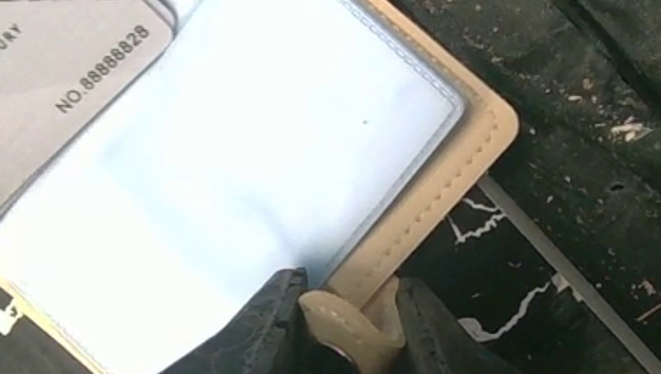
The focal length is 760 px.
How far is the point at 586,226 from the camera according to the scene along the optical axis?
0.150 metres

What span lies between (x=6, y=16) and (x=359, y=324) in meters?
0.088

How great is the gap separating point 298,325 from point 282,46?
0.168ft

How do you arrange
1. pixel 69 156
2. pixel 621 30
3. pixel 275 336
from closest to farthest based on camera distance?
pixel 275 336
pixel 621 30
pixel 69 156

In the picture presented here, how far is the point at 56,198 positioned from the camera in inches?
6.32

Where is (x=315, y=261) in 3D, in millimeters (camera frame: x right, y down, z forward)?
(-3, 14, 146)

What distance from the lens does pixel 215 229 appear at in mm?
152

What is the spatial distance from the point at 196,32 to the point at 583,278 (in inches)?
3.54

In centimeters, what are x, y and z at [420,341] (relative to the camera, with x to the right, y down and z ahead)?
(1.3, 2.2, 10.5)

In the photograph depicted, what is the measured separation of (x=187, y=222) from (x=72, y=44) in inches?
1.61

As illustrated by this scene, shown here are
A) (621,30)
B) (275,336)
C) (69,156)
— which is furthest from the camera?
(69,156)

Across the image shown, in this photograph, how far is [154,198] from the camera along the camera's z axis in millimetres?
154

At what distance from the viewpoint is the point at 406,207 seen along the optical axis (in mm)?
139

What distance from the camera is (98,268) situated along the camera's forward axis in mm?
162

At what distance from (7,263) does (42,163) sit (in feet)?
0.086

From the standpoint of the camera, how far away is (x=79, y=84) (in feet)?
0.494

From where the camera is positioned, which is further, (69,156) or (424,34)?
(69,156)

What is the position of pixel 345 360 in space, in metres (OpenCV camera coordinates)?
(0.003, 0.030, 0.128)

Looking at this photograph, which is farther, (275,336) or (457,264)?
(457,264)

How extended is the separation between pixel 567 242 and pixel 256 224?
0.205ft

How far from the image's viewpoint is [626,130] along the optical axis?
0.468ft

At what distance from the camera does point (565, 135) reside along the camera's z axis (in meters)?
0.146
